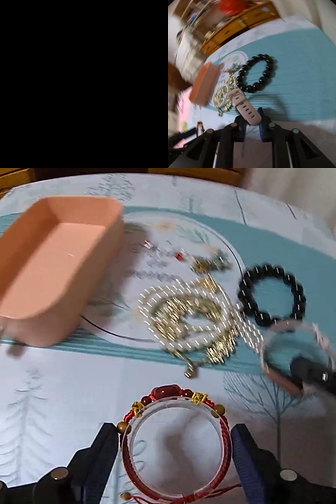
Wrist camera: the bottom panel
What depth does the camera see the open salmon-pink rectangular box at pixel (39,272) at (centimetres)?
22.6
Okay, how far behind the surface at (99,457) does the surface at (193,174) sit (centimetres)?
66.5
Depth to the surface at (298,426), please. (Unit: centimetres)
17.5
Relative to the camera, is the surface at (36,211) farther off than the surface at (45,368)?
yes
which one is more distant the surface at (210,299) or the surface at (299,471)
surface at (210,299)
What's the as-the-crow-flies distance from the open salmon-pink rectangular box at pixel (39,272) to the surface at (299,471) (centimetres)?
32.7
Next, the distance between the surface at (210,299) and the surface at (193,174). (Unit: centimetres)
78.8
